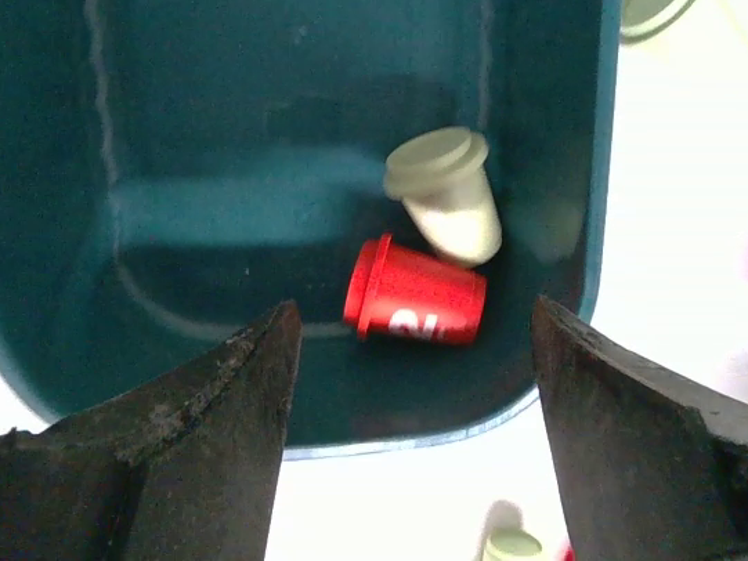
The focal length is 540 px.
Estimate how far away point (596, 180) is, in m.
0.142
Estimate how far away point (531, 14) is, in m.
0.167
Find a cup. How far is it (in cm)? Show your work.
Pixel: (411, 295)
Endpoints: (351, 280), (480, 315)
Span in the image = sqrt((480 - 351)^2 + (315 - 280)^2) = 134 px
Actual span ≈ 4.3 cm
Distance = focal length * actual span / span in the image = 540 * 4.3 / 134 = 17.3 cm
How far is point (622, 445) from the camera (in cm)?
8.9
